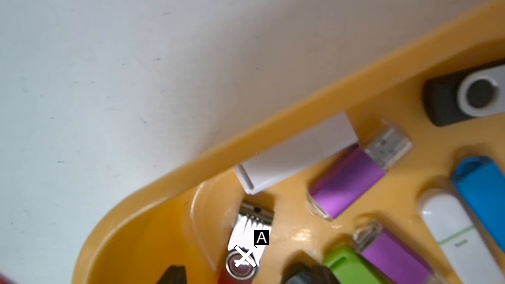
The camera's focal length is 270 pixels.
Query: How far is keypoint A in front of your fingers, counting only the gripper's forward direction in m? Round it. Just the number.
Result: 0.03
